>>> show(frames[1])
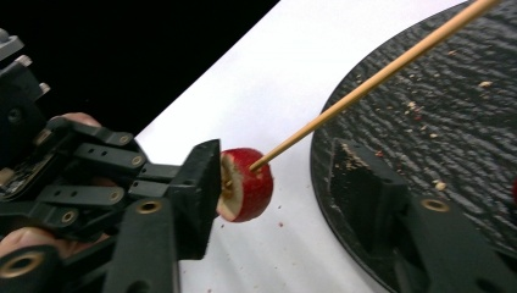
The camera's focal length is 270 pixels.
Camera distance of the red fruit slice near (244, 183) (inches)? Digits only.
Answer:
4.6
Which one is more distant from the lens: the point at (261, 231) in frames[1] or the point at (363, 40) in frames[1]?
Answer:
point at (363, 40) in frames[1]
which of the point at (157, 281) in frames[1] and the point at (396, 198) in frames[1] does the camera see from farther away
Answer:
point at (396, 198) in frames[1]
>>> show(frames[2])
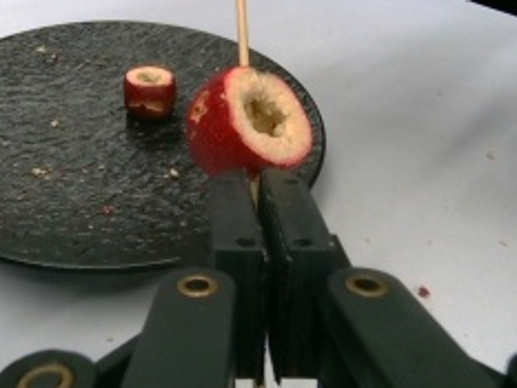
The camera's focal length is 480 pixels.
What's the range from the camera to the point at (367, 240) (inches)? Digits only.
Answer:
9.0
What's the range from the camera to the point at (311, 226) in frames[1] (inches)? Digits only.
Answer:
7.0
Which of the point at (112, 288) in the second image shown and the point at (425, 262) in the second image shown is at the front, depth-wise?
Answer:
point at (112, 288) in the second image shown
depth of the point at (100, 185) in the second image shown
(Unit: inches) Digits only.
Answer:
8.3
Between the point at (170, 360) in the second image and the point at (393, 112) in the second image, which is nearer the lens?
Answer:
point at (170, 360) in the second image
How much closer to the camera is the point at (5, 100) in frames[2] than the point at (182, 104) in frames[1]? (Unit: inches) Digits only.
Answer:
7.4
